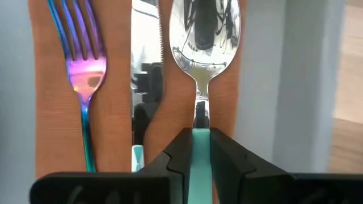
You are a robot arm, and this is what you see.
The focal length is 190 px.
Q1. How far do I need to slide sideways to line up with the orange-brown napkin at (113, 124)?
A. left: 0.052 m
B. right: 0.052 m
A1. A

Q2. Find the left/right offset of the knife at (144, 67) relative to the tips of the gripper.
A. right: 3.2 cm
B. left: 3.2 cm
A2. B

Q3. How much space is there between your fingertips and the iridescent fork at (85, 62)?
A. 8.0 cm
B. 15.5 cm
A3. A

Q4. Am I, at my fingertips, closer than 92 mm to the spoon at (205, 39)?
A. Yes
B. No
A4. A

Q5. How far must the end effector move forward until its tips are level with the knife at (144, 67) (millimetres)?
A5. 10 mm

